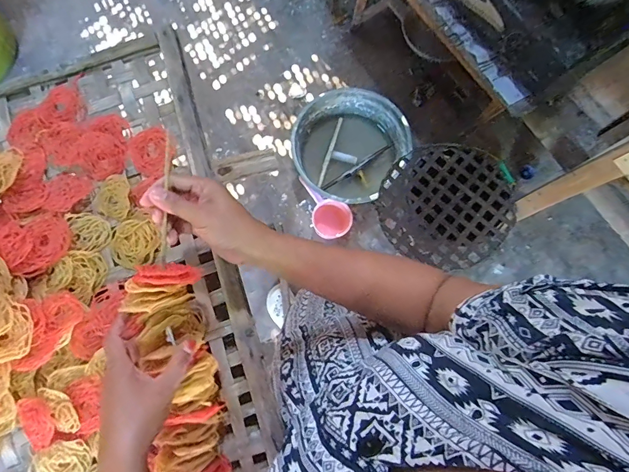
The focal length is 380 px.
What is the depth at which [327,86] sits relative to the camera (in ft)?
5.279

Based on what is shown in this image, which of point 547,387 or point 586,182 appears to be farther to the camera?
point 586,182

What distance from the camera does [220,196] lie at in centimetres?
40.0

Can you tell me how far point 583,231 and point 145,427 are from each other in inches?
61.21

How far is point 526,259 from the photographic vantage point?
1.444 metres

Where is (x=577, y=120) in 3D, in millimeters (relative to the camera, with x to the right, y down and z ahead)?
(1002, -439, 1481)

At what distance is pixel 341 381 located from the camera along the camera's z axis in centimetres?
36.8

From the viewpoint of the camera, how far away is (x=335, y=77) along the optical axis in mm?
1597

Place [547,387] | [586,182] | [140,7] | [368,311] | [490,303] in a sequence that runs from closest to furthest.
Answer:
1. [547,387]
2. [490,303]
3. [368,311]
4. [586,182]
5. [140,7]

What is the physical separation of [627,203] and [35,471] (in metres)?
1.372

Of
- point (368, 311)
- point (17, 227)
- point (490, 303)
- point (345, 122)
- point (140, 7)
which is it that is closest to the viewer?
point (490, 303)

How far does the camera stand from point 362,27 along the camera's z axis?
1644 mm

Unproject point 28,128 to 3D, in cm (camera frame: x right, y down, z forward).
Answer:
(-41.3, -15.5, 53.4)

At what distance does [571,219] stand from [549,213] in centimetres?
7.0

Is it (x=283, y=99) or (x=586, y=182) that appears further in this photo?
(x=283, y=99)

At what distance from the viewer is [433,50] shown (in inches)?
56.36

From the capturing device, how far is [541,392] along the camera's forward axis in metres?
0.239

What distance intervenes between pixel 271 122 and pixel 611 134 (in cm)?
117.5

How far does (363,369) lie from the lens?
1.176ft

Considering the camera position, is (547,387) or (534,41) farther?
(534,41)

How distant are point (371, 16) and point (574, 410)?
1.690 meters

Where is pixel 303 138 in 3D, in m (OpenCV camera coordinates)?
(-0.042, -0.365, 1.423)

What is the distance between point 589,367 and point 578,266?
4.598ft
